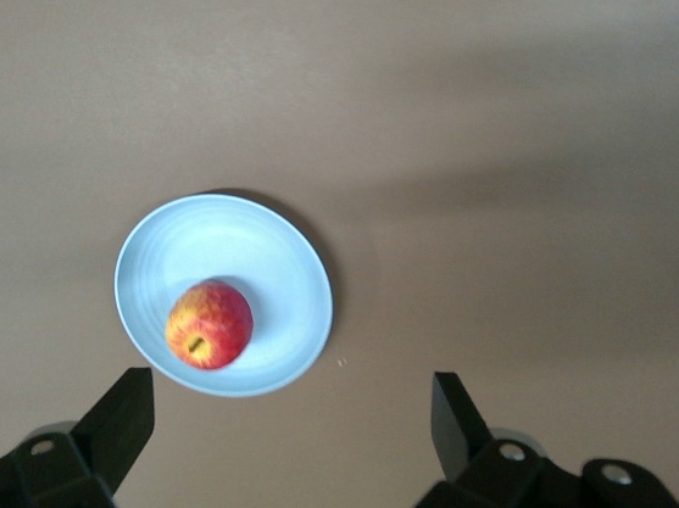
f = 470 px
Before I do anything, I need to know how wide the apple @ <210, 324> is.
The width across the apple @ <210, 324> works out to 7.3 centimeters.

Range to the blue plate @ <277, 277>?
The blue plate @ <277, 277> lies at roughly 43.5 centimeters from the camera.

